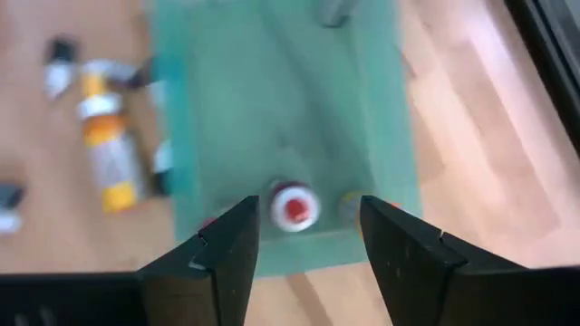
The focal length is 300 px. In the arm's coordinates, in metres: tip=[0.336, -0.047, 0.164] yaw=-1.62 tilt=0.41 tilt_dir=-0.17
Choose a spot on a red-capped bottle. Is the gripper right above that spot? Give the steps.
Red-capped bottle: at (294, 207)
Where the gripper would land: (299, 198)
Offset right in the picture ~ -0.003 m
Offset up in the picture ~ -0.006 m
Picture right, in the arm's axes = (cos(yaw), sin(yaw)) = (cos(-1.62), sin(-1.62)) = (-0.049, -0.999)
Picture up, in the arm's axes = (-sin(yaw), cos(yaw)) = (0.999, -0.049)
Move = offset right * picture right + offset up * picture up = -0.003 * (-0.049, -0.999) + (-0.006) * (0.999, -0.049) = (-0.006, 0.003) m
Goal = tip + move = (0.336, -0.047) + (-0.006, 0.003) = (0.330, -0.044) m
Length of the move = sqrt((-0.006)**2 + 0.003**2) = 0.007 m
Lined up (within 0.02 m)? 0.007 < 0.02, so yes
